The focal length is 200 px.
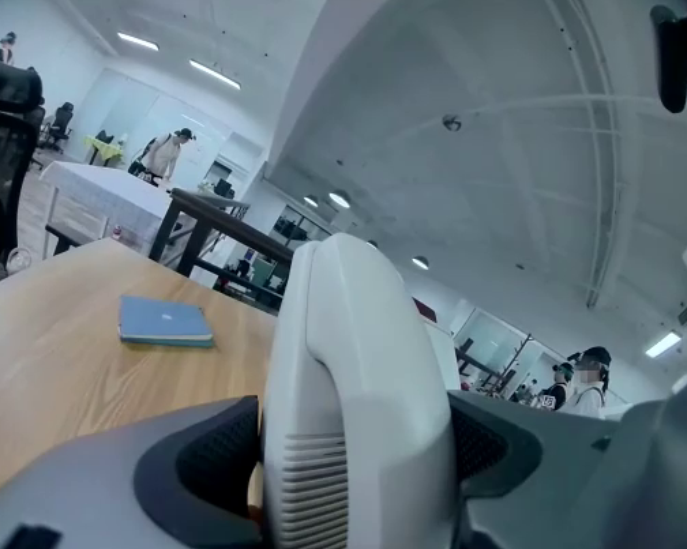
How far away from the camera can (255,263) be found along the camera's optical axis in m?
6.782

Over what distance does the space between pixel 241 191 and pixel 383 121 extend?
3.278 m

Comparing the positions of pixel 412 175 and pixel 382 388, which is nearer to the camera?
pixel 382 388

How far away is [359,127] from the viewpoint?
326.6 centimetres

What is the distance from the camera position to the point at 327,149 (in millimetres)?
4376

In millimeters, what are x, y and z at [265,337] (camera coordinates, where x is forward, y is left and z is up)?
(648, 266, -209)

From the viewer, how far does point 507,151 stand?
2.059 meters

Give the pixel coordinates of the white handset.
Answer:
(360, 431)

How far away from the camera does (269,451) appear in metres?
0.061

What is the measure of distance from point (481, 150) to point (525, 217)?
1.379 m

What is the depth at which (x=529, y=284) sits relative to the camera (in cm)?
384.6

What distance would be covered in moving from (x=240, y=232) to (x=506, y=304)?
5555 millimetres

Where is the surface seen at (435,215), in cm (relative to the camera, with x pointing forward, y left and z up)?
(446.4, -209.1, 136.9)

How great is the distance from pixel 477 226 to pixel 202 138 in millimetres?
6053

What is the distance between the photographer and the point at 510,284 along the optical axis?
416.5 centimetres

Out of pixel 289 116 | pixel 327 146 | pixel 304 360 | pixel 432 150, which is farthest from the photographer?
pixel 327 146

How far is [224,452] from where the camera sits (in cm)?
5.3

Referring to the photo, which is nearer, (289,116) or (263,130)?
(289,116)
